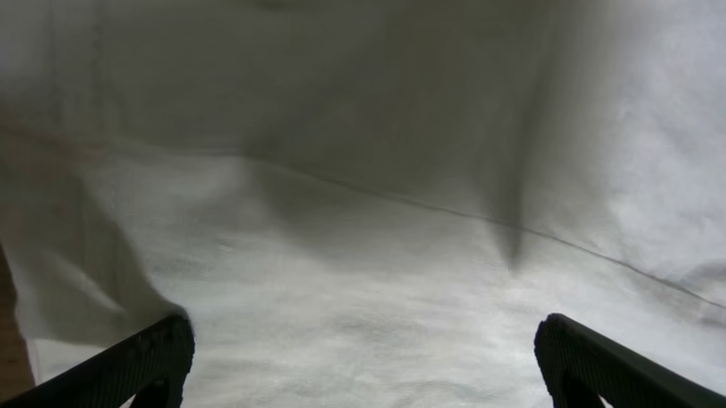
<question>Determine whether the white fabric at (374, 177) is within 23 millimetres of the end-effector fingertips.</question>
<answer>nope</answer>
